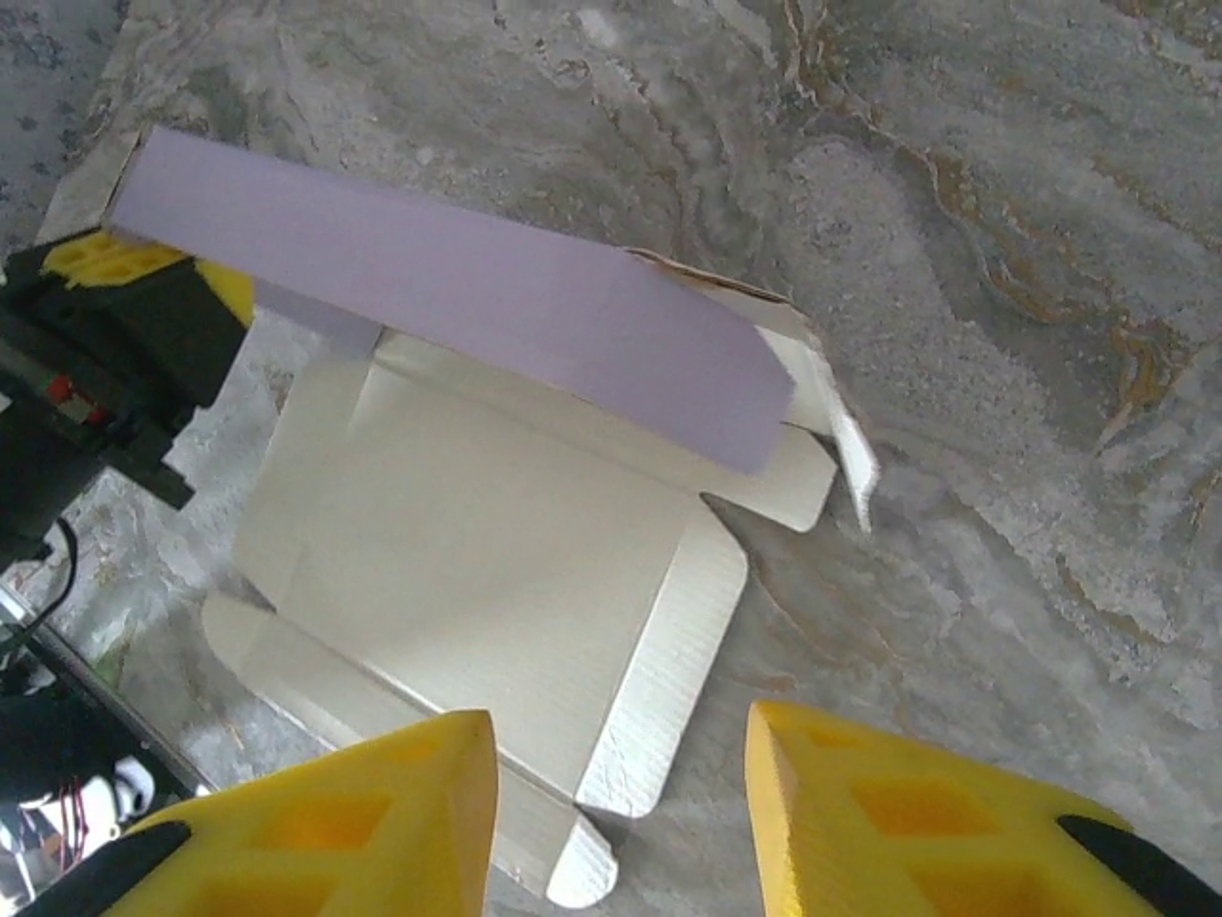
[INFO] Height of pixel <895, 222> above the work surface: 0.0 cm.
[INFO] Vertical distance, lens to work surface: 29.5 cm.
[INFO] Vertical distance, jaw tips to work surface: 20.6 cm.
